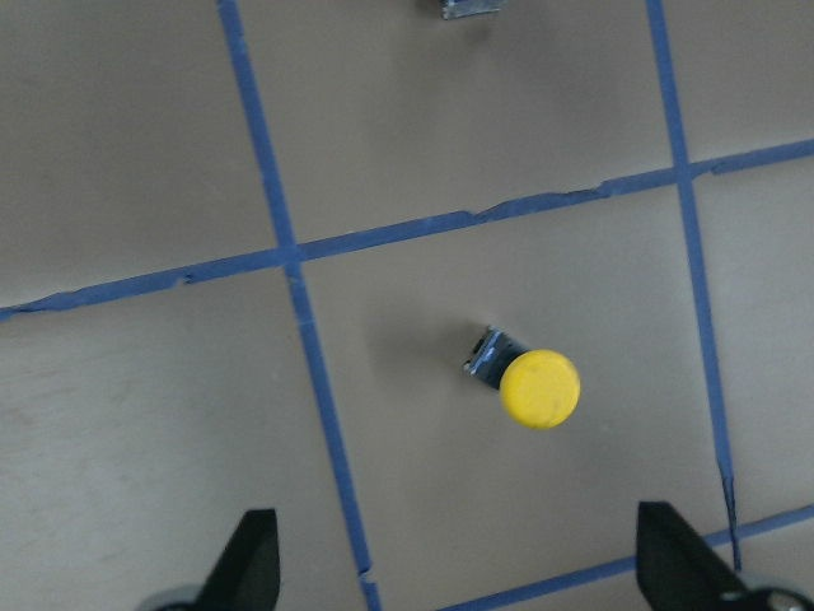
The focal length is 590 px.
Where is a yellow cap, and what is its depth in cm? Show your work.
Position in the image: (541, 381)
Edges: (500, 389), (579, 389)
Size in the image = 579 - 500 = 79 px
True size ≈ 3.7 cm
Distance from the camera = focal length × true size / size in the image = 590 × 3.7 / 79 = 27.6 cm
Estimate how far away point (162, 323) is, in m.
0.325
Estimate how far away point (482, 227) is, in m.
0.341
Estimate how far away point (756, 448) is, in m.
0.382
